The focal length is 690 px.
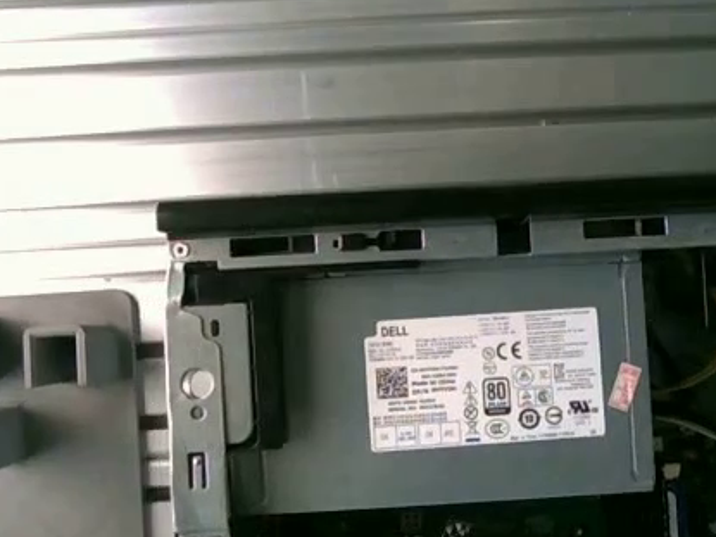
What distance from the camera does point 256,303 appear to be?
0.21 m

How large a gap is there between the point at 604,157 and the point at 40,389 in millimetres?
338

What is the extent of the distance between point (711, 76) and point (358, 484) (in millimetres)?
316

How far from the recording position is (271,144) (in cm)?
39.0

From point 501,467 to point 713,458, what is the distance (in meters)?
0.20

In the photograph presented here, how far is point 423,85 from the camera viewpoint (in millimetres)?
390

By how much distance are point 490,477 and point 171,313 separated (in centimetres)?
11.5

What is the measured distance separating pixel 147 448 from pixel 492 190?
0.26 metres

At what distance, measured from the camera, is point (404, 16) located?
1.289ft

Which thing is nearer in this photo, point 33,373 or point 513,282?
point 513,282

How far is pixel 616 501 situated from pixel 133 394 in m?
0.27

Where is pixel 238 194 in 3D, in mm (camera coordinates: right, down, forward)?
(-66, -41, 387)

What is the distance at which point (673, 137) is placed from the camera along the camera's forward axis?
1.255 ft

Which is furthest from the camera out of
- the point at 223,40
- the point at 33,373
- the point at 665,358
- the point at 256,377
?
the point at 223,40

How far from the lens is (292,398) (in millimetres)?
222

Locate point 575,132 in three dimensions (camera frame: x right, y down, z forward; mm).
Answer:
(123, -77, 385)

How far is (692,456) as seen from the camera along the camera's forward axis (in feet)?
1.14

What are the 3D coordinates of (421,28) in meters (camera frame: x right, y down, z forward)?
(0.037, -0.136, 0.392)

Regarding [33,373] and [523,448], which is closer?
[523,448]

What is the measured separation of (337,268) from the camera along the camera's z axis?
0.22 meters

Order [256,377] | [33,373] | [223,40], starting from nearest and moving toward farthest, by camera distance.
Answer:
[256,377], [33,373], [223,40]

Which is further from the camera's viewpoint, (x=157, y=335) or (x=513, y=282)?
(x=157, y=335)

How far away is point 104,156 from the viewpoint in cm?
39.2
